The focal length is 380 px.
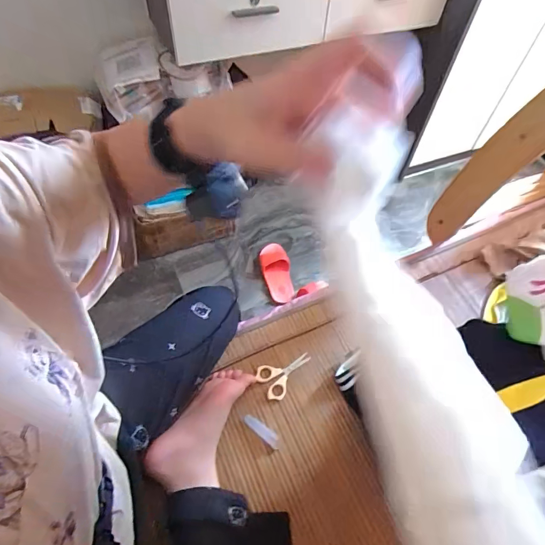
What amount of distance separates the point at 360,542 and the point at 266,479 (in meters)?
0.172

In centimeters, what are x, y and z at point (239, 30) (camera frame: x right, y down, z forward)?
(-8.5, -61.6, 95.6)

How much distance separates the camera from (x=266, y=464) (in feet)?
2.060

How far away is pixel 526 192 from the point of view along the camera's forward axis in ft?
3.409

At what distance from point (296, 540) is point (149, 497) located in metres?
0.235

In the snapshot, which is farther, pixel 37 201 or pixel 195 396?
pixel 195 396

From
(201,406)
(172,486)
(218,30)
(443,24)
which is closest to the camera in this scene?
(172,486)

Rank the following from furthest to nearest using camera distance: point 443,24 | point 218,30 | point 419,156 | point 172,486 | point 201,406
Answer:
point 419,156, point 443,24, point 218,30, point 201,406, point 172,486

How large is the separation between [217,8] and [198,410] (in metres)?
0.901

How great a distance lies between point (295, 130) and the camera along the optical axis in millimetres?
191

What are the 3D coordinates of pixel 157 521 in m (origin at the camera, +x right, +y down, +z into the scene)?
(-0.160, 0.347, 0.525)

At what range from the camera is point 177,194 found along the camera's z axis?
119.3 centimetres

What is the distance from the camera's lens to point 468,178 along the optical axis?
0.828 metres

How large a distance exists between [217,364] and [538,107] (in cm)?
73.0

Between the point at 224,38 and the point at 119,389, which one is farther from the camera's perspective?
the point at 224,38

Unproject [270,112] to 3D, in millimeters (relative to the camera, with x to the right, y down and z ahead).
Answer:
(-1, -84, 197)

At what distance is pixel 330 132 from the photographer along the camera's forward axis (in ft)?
0.574

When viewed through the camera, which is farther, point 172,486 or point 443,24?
point 443,24

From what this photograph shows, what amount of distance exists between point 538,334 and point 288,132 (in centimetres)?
62.0

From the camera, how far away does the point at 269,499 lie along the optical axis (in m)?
0.603

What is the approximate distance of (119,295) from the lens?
1206 mm

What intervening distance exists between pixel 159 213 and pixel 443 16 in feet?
3.549

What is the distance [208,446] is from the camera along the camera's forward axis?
23.70 inches
